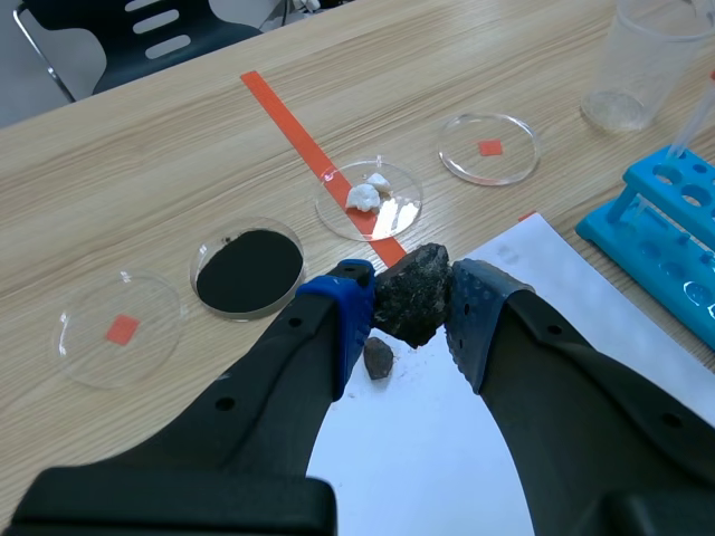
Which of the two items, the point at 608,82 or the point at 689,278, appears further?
the point at 608,82

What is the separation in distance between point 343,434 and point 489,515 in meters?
0.097

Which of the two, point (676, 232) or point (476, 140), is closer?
point (676, 232)

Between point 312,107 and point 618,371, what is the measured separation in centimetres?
41.8

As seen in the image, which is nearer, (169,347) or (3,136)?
(169,347)

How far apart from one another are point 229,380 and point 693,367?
12.92 inches

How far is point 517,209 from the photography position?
0.368 meters

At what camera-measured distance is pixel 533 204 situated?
14.57 inches

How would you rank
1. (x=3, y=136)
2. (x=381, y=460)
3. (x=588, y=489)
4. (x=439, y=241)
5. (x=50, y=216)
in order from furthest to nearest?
(x=3, y=136) > (x=50, y=216) > (x=439, y=241) > (x=381, y=460) > (x=588, y=489)

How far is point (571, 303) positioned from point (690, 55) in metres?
0.224

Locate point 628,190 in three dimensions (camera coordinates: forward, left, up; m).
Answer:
(0.309, -0.189, 0.061)

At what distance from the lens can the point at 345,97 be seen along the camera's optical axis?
0.450m

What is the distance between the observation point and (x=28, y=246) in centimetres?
36.5

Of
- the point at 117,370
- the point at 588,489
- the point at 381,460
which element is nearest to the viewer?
the point at 588,489

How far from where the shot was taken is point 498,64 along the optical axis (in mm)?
474

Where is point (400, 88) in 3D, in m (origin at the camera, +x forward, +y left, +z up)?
(0.455, -0.041, 0.195)

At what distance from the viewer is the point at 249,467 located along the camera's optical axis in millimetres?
71

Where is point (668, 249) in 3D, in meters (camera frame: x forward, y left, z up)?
(0.319, -0.225, 0.019)

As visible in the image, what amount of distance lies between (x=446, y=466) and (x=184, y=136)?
1.225 feet

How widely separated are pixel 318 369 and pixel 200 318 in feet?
0.799

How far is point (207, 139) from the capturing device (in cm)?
42.4

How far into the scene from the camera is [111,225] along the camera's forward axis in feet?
1.223

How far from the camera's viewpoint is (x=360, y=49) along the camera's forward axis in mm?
494
